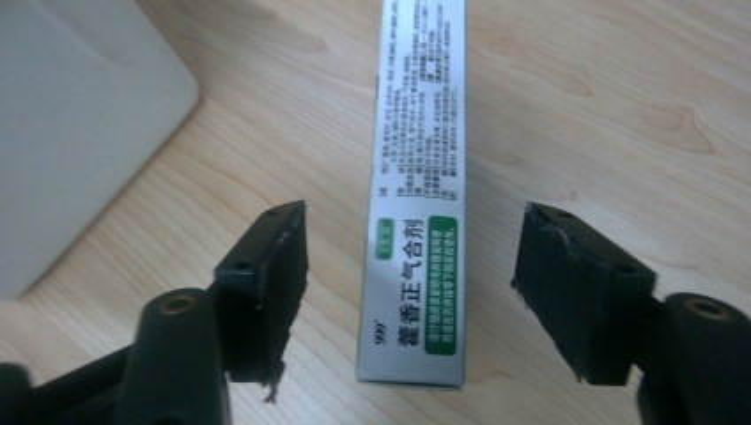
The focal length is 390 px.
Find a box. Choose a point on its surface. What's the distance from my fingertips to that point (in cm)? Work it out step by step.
Where the fingertips would meet: at (405, 234), depth ~ 11.2 cm
Box: at (410, 355), depth ~ 9.6 cm
Ahead = object depth - fingertip depth = 9.6 - 11.2 = -1.6 cm
Right of the fingertips ~ 0.0 cm
Down from the fingertips ~ 2.9 cm
Total distance = sqrt(ahead**2 + right**2 + down**2) = sqrt((-1.6)**2 + 0.0**2 + 2.9**2) = 3.3 cm
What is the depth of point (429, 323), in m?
0.098
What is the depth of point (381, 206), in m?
0.106
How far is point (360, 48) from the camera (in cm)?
23.2
